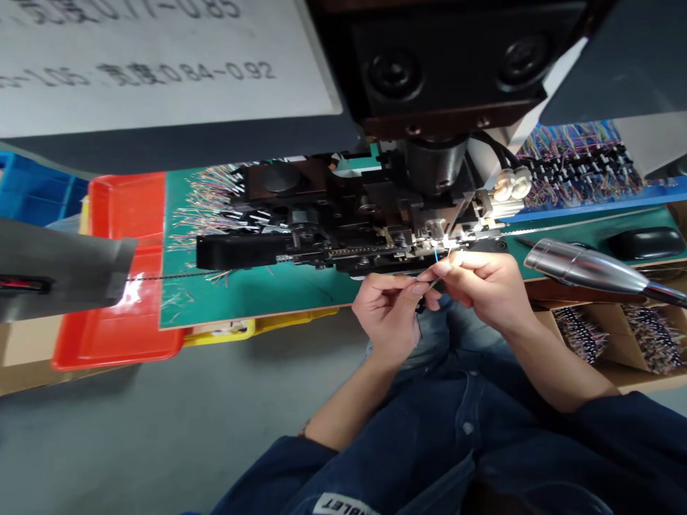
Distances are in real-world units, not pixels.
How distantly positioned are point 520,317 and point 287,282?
32.1 cm

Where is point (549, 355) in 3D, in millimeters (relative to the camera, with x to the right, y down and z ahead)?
(221, 146, 189)

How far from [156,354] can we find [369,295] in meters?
0.596

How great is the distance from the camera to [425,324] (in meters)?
0.377

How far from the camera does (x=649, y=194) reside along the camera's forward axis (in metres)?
0.221

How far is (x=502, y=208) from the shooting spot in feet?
0.567

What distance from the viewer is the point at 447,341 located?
0.399 metres

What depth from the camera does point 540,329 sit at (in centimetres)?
18.0

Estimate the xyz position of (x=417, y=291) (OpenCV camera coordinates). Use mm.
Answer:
(70, 45, 209)

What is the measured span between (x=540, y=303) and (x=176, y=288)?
98.4 centimetres

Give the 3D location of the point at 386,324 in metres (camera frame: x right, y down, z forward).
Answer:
(0.045, 0.093, 0.231)

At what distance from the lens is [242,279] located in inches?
16.13

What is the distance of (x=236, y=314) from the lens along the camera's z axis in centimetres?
39.8

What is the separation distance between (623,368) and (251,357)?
64.22 inches

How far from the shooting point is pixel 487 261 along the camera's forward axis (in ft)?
0.608

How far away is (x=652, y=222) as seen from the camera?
0.221 meters
